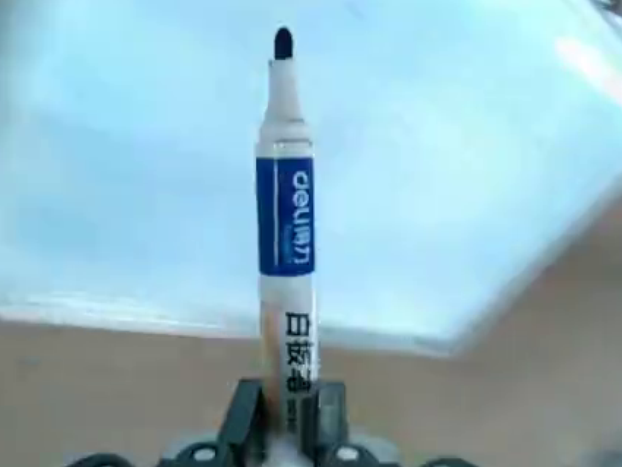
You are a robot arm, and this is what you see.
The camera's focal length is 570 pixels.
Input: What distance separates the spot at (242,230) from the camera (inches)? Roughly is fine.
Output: Around 13 in.
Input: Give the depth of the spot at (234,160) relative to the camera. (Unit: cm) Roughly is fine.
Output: Looks like 30 cm.
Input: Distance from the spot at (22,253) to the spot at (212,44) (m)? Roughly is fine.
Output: The distance is about 0.14 m.
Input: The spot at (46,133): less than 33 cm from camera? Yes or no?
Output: Yes
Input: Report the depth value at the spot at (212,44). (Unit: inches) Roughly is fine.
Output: 10 in or so.
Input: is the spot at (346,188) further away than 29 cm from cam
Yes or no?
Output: Yes
